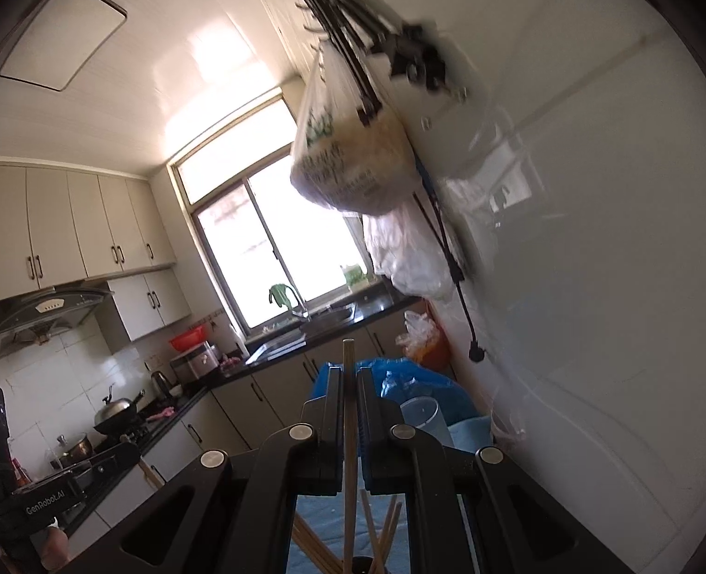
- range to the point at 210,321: 6.9 feet.
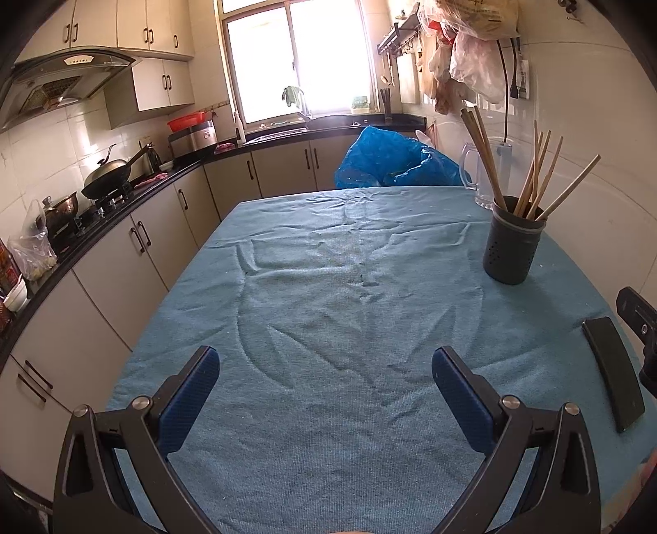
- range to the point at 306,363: 0.8 feet.
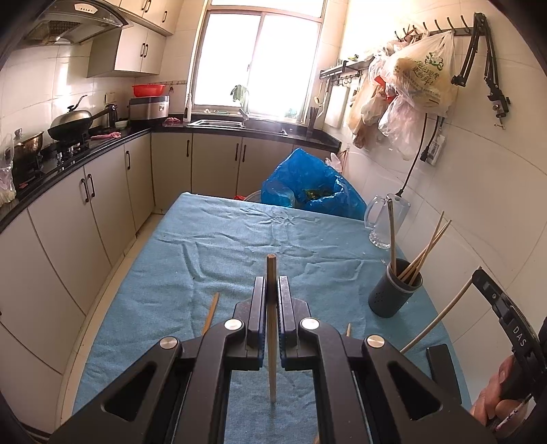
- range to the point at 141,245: 4.5 feet.
